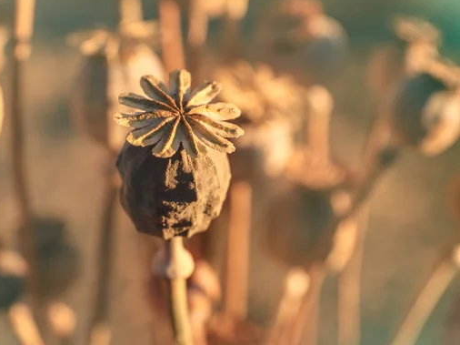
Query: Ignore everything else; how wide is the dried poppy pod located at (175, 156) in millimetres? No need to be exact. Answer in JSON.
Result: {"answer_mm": 29}
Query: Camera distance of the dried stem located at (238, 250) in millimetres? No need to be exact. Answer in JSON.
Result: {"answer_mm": 488}
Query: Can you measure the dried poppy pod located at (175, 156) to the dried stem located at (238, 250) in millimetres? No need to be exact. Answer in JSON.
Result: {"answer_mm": 214}
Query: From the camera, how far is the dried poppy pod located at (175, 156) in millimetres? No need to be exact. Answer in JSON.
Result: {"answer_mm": 279}
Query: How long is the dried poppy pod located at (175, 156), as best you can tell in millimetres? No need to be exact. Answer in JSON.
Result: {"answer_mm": 46}
